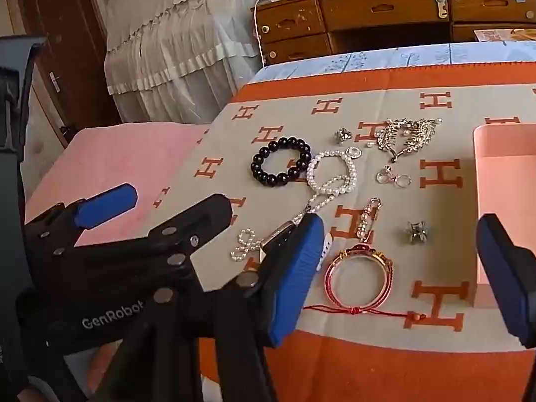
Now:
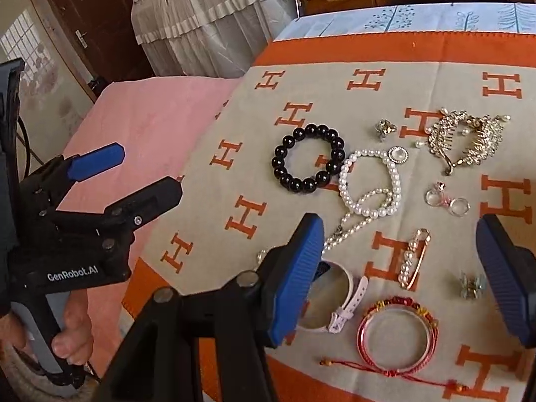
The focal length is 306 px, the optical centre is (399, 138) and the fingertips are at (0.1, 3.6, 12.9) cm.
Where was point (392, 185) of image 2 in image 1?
[349, 172]
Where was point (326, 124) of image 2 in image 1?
[295, 136]
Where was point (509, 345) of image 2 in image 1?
[459, 278]
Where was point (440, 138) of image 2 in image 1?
[386, 138]
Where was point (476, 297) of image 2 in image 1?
[422, 240]
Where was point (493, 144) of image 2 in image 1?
[427, 136]
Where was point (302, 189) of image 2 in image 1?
[277, 182]
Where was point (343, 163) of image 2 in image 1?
[310, 162]
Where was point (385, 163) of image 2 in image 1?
[343, 158]
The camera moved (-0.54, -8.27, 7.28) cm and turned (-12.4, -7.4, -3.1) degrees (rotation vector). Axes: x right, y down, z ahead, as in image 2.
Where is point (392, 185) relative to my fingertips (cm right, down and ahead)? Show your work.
Match in image 1: (349, 172)
Lens distortion: small
Without the rotation = (349, 172) rotated by (12.4, 7.4, 3.1) degrees = (389, 104)
Parallax in y = 104 - 185 = -81 px
Pixels from centre = 104 - 138 = -34 px
Depth = (focal length * move down - pixels from centre * move ahead) / parallax = (306 * (-8.27) - (-34) * 7.28) / (-81) = (-2530.62 - (-247.52)) / (-81) = -2283.1 / (-81) = 28.2 cm
Right of the camera = (x - centre x) * depth / focal length = (392 - 399) * 28.2 / 306 = -0.6 cm
Down from the camera = (y - centre y) * depth / focal length = (185 - 138) * 28.2 / 306 = 4.3 cm
Offset = (right, down, depth) - fingertips = (-0.6, 4.3, 28.2) - (0.1, 3.6, 12.9) = (-0.7, 0.7, 15.3) cm
Would closing now pinch that exact spot? no
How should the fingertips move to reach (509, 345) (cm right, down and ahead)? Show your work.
Match in image 1: (459, 278)
Lens distortion: too large to triangulate
Depth by eye: about 17.3 cm
Right of the camera: about 8.0 cm
Down from the camera: about 14.9 cm
Offset = (right, down, depth) - fingertips = (8.0, 14.9, 17.3) - (0.1, 3.6, 12.9) = (7.9, 11.3, 4.4) cm
Would closing now pinch that exact spot? no
